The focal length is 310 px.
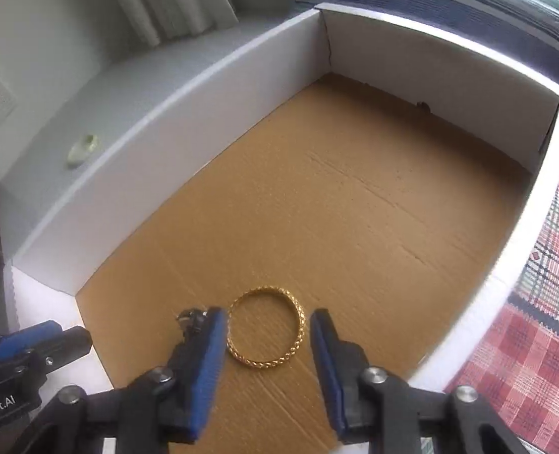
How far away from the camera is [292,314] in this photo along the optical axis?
234 mm

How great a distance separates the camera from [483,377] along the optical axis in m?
0.17

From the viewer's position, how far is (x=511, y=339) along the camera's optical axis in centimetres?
17.7

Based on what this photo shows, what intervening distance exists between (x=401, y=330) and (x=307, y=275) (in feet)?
0.29

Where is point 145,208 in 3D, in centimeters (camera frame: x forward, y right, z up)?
(31.7, -14.7, 2.1)

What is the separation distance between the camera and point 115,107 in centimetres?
53.8

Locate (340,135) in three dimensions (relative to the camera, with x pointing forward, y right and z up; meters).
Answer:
(0.316, 0.065, 0.096)

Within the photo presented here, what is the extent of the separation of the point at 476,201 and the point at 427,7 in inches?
13.26

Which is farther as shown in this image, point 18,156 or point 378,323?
point 18,156

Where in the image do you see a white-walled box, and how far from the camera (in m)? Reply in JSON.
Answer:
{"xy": [191, 97], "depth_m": 0.277}

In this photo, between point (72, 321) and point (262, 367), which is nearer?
point (262, 367)

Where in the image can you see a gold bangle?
[266, 327]

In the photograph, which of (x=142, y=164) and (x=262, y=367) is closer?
(x=262, y=367)

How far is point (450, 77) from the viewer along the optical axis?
24.8cm

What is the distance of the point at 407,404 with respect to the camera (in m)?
0.07

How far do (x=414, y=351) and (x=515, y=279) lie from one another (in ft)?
0.34

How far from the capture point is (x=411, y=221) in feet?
0.81

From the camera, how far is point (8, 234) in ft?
1.48

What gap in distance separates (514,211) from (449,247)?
0.271ft
